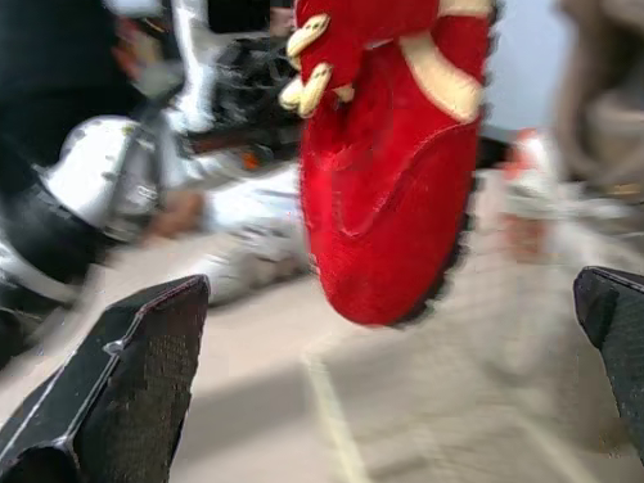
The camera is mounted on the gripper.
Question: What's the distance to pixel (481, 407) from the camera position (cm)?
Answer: 35.0

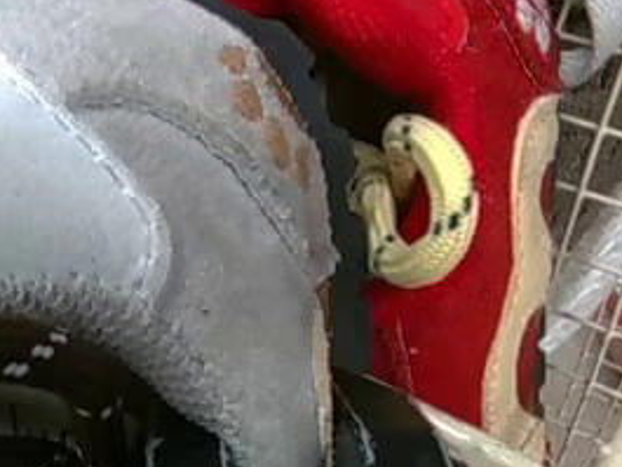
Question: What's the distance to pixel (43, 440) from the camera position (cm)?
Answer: 7.5

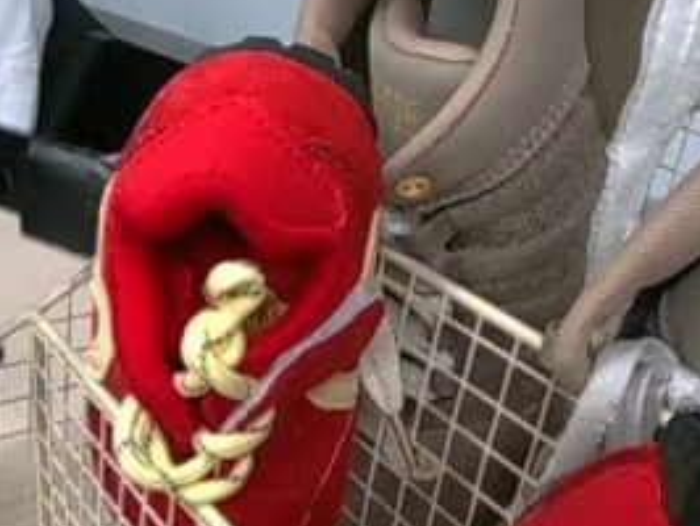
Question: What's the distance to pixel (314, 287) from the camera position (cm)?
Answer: 21.4

